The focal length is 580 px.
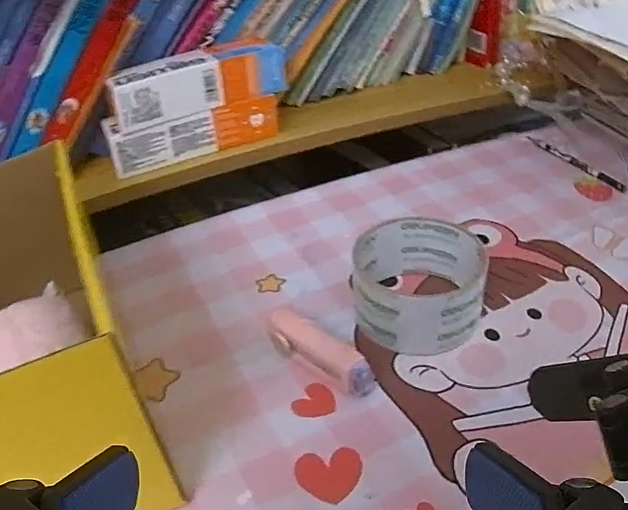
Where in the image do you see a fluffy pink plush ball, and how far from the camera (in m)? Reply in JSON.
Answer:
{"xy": [28, 337], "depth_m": 0.262}

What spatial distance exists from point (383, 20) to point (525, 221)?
10.08 inches

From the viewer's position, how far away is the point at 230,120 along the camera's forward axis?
0.479 metres

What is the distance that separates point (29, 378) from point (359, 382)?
17.5 centimetres

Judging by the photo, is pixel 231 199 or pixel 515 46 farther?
pixel 515 46

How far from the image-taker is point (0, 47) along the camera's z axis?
1.354 feet

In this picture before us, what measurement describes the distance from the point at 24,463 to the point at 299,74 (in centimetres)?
44.9

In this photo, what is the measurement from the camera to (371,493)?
26.3cm

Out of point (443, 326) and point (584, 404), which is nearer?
point (584, 404)

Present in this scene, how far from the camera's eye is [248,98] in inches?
18.71

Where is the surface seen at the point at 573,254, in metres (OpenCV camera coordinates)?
(0.195, -0.004, 0.407)

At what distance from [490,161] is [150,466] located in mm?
420

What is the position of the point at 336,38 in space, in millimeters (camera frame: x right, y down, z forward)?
(22, -213, 540)

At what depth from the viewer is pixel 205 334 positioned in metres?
0.364

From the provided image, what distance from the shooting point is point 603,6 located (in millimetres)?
560

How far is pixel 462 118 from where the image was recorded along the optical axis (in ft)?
2.354

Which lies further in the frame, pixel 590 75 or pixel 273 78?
pixel 590 75

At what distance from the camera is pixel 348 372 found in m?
0.302
